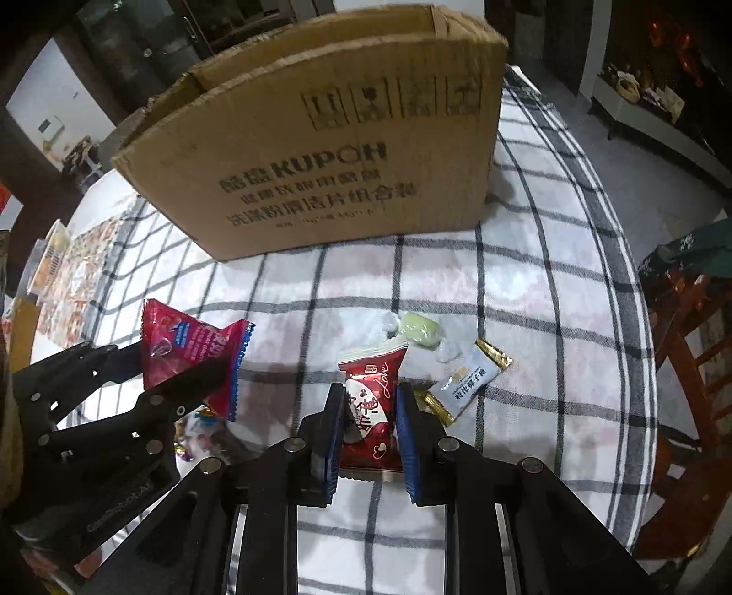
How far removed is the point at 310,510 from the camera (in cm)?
15.4

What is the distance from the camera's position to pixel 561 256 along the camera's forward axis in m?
0.183

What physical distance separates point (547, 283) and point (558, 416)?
0.096 metres

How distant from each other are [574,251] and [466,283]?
0.103 meters

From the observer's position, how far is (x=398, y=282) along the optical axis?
0.200 m

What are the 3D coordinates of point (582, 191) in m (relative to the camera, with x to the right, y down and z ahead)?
(0.209, -0.122, 0.199)

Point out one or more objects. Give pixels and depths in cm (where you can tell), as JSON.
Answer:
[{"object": "wooden chair", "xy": [686, 366]}, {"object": "pale green candy", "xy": [418, 329], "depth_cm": 17.8}, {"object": "dark red candy packet", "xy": [373, 402], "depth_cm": 11.1}]

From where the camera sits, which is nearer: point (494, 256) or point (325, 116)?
point (325, 116)

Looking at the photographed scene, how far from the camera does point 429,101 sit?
0.328ft

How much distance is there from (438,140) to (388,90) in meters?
0.040

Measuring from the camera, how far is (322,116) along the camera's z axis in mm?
107

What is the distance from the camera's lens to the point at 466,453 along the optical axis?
7.3cm

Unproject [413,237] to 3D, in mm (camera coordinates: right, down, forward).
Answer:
(33, -60, 211)

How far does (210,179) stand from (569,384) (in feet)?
0.875

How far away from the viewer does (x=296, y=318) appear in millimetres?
205

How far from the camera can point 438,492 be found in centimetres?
6.5

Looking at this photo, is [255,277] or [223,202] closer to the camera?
[223,202]

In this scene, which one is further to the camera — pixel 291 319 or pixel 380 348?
pixel 291 319
